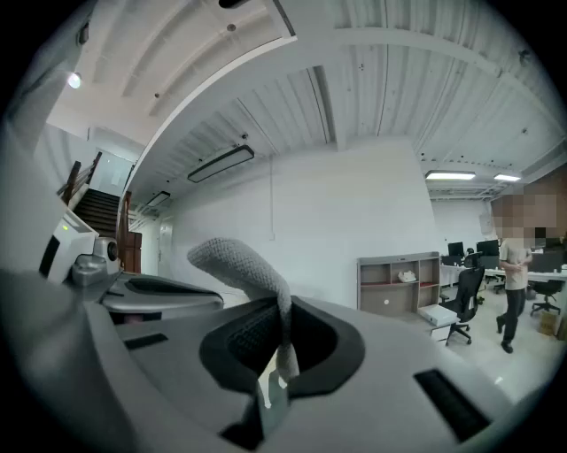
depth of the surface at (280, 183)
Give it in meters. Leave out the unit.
1.86

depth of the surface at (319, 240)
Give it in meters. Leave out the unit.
1.52

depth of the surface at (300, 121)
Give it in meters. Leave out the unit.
1.40

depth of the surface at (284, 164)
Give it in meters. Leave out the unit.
1.89

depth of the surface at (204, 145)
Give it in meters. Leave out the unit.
1.64

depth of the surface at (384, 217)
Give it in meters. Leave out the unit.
1.27

